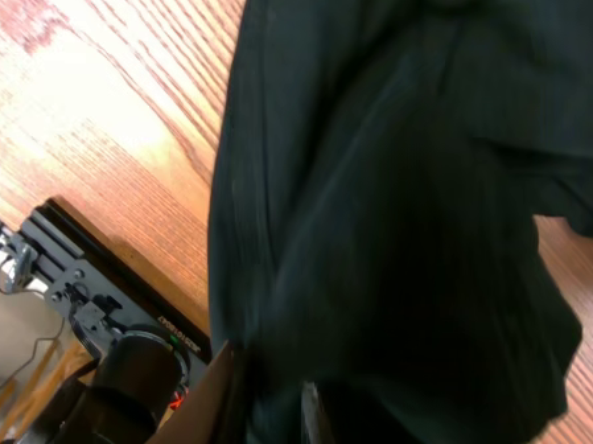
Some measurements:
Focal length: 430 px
Question: Looking at the image, does the black cloth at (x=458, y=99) sit to the right of the end effector? Write 1 for yes and 0 for no.
Answer: 1

Question: How far ahead along the tool axis is the black cloth from the TCP?
Answer: The along-axis distance from the fingertips to the black cloth works out to 6.5 in.

Question: Figure out if the end effector must move up or down in its own image frame to point at the black cloth.
Answer: For pointing at the black cloth, the required shift in the wrist image is up.

